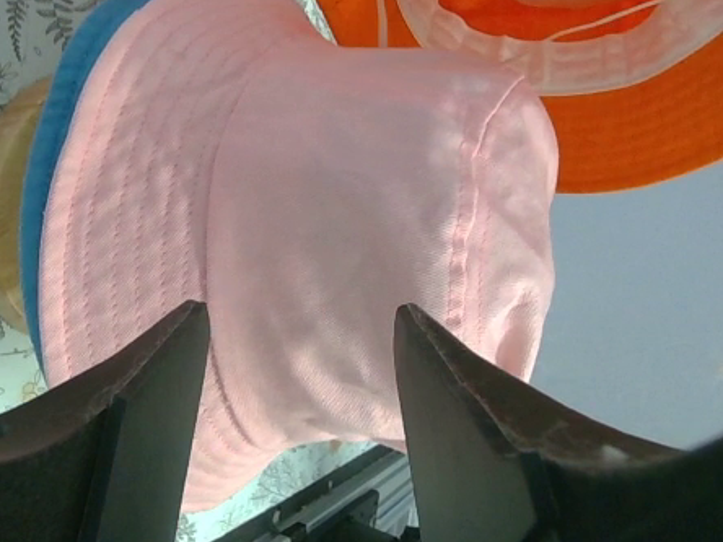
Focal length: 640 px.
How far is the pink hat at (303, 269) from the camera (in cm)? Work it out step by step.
True size ≈ 16.5 cm
Edge pixels: (53, 186), (537, 347)
Apparent size = √((537 - 53)² + (347 - 186)²) = 510 px
Distance = focal length × true size / apparent size = 640 × 16.5 / 510 = 20.7 cm
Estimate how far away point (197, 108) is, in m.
0.208
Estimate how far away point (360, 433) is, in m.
0.226
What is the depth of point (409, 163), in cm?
18.8
